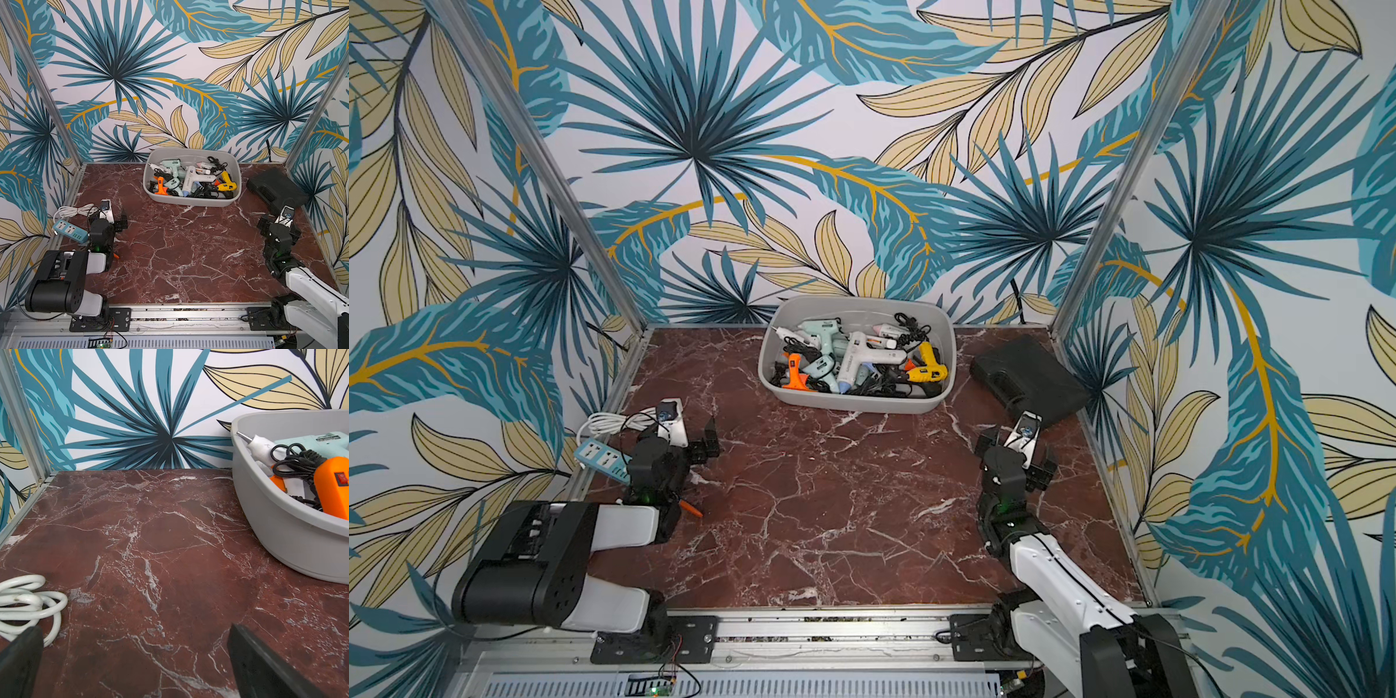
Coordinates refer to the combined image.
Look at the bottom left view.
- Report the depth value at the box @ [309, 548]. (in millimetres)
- The depth is 218 mm.
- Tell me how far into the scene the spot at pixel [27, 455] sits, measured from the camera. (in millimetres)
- About 385 mm from the camera.
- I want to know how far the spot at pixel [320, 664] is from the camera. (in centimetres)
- About 19.5 cm from the camera.
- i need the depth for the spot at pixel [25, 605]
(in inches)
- Roughly 7.1 in from the viewpoint.
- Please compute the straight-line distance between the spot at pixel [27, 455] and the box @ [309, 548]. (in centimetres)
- Close to 51.6 cm.
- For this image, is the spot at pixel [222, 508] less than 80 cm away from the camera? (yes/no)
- yes
